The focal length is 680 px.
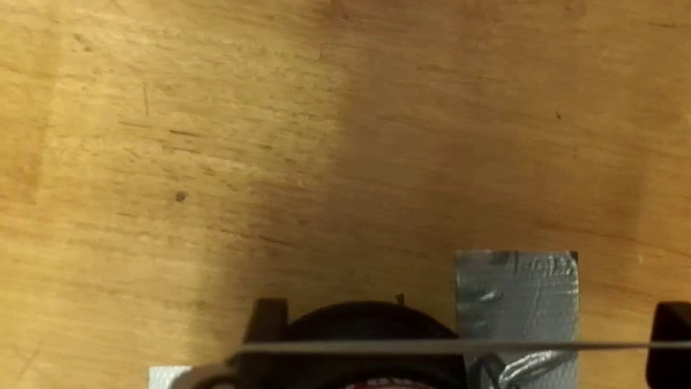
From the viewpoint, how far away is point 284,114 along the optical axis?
0.26 m

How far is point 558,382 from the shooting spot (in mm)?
261

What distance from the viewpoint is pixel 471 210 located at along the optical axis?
0.865ft

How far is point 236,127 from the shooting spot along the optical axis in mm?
259

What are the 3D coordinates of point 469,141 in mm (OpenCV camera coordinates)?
(48, -20, 265)

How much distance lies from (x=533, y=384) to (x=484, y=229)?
0.06 meters

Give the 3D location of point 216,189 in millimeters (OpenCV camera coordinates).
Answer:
(-48, -2, 257)

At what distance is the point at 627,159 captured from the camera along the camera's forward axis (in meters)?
0.27

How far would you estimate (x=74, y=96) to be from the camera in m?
0.26

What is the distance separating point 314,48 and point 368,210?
0.07 meters

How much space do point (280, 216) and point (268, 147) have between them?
0.087ft

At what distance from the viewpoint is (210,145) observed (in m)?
0.26

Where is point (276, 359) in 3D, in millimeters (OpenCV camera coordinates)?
(-13, 32, 130)

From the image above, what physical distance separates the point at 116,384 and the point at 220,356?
0.04 meters

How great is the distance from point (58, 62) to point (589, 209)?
8.22 inches

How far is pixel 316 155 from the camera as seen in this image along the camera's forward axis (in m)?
0.26

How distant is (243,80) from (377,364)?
11.7 cm

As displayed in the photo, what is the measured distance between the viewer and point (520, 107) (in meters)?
0.27
